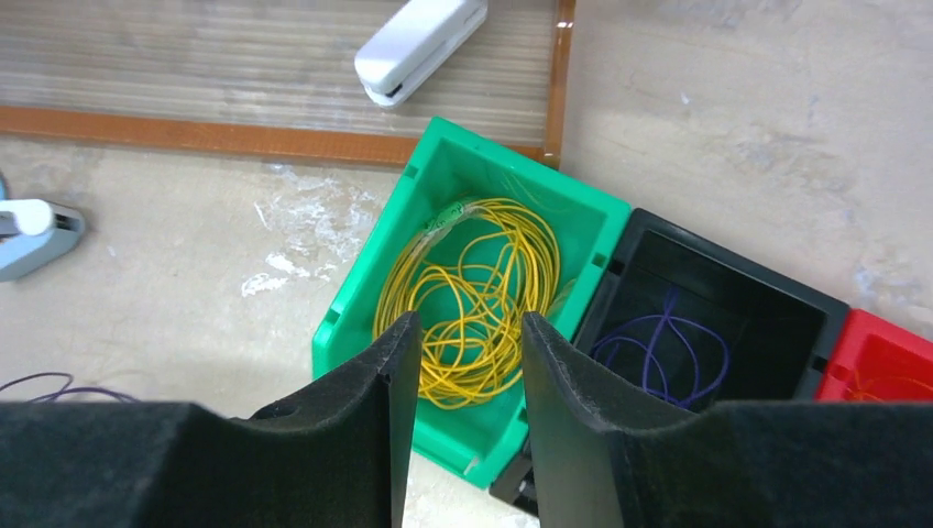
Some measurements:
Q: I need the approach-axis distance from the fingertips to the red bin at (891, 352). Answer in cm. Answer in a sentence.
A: Projected onto the approach axis, the distance from the fingertips to the red bin at (891, 352) comes to 3.8cm.
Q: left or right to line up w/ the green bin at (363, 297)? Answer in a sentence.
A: Relative to my fingers, the green bin at (363, 297) is on my left.
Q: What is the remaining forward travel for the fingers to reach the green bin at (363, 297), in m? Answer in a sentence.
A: The remaining forward travel before the fingers are even with the green bin at (363, 297) is 0.072m.
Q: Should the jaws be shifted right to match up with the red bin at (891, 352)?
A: Yes.
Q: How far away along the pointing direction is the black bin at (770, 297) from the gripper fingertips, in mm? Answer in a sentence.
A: For the fingertips to be even with the black bin at (770, 297), the arm must advance 67mm.
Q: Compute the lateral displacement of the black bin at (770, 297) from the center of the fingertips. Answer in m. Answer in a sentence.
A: The horizontal offset in the image from the tool tip to the black bin at (770, 297) is 0.160m to the right.
